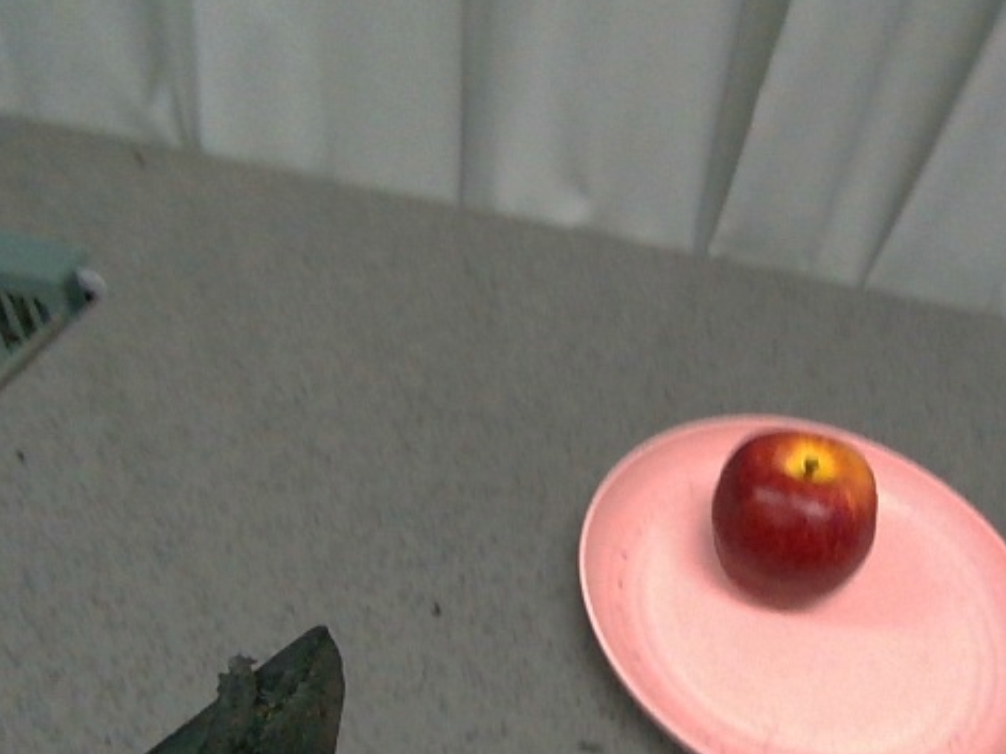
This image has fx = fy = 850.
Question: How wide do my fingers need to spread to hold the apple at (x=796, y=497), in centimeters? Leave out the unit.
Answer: 7.1

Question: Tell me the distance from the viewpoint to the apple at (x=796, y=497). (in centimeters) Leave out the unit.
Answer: 36.7

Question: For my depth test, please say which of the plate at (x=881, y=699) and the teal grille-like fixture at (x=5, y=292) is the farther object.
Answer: teal grille-like fixture

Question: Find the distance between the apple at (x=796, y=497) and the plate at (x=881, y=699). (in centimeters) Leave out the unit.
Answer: 10.3

